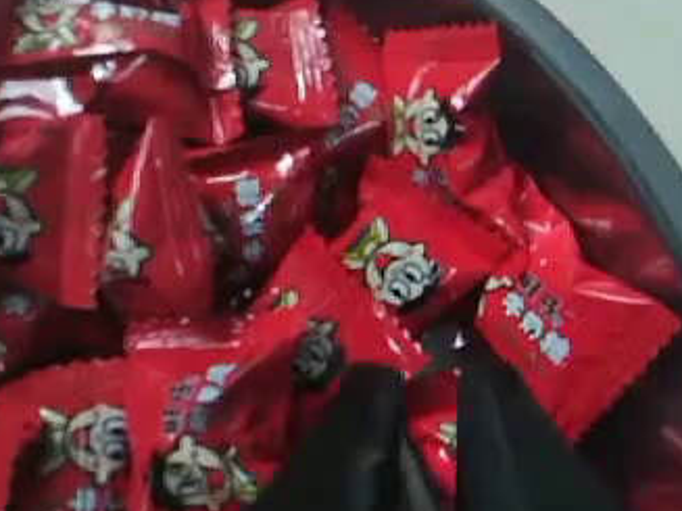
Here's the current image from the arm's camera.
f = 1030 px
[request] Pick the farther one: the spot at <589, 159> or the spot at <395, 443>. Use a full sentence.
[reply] Of the spot at <589, 159> and the spot at <395, 443>, the more remote from the camera is the spot at <589, 159>.
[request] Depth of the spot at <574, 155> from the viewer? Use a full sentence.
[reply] The spot at <574, 155> is at a depth of 17.3 centimetres.
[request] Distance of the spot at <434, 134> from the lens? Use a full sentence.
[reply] The spot at <434, 134> sits 16.9 centimetres from the camera.
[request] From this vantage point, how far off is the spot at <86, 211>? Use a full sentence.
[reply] The depth at the spot at <86, 211> is 16.3 centimetres.
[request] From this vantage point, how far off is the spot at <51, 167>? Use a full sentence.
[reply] Measured from the camera, the spot at <51, 167> is 16.1 centimetres away.
